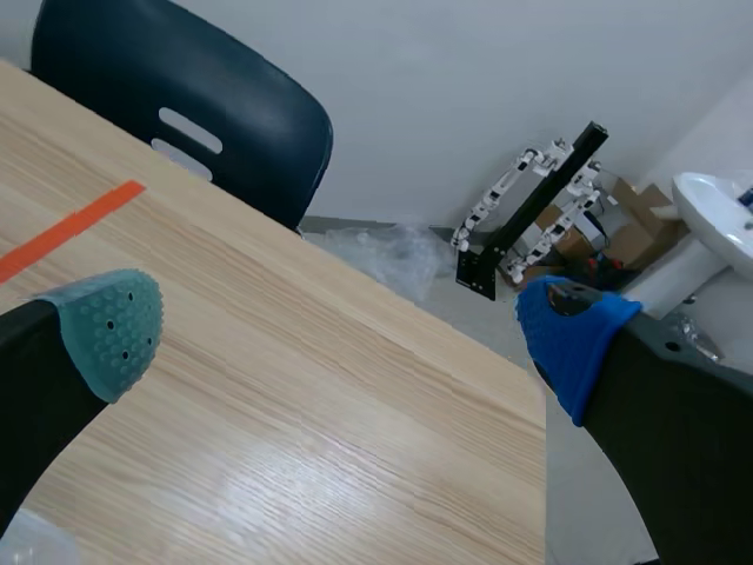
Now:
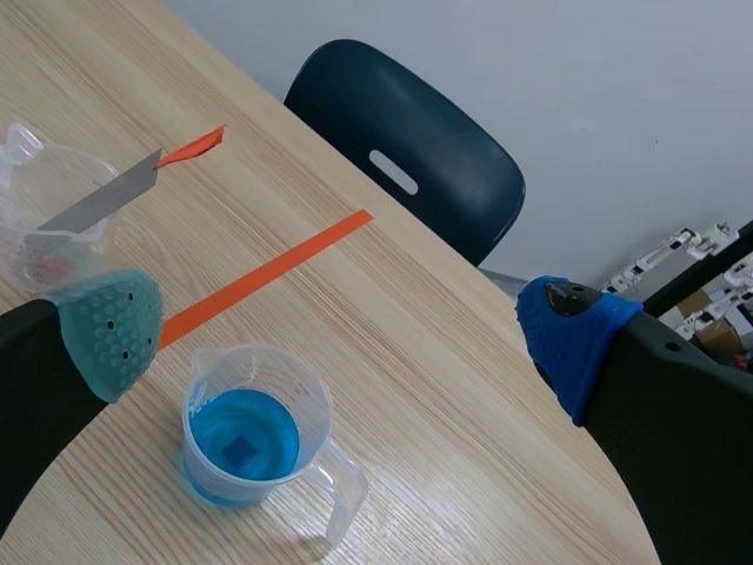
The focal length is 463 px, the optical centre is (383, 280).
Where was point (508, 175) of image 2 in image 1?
[312, 116]
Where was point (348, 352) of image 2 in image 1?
hidden
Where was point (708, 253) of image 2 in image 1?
[551, 169]
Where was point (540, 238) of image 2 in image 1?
[398, 178]
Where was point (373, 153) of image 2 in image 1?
[162, 111]
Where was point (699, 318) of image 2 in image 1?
[553, 231]
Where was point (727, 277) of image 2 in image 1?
[569, 189]
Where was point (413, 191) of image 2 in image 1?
[218, 149]
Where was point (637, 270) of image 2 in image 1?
[494, 195]
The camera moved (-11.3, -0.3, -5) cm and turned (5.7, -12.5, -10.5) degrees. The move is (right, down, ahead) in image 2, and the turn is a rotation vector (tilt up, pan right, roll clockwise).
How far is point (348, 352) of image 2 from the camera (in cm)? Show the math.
In image 1: hidden, so can't triangulate
Depth ≈ 44.9 cm
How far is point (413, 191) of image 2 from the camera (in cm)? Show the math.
In image 1: (218, 149)
Lens distortion: small
With the camera's turn undone = (218, 149) rotated by (-5.7, 12.5, 10.5) degrees = (348, 185)
Disparity in x = 348 - 413 = -65 px
Pixels from centre = 348 - 383 = -35 px
Depth = (focal length × move right - pixels from centre × move ahead) / disparity = (463 × (-11.3) - (-35) × (-5)) / (-65) = (-5231.9 - 175) / (-65) = -5406.9 / (-65) = 83.2 cm
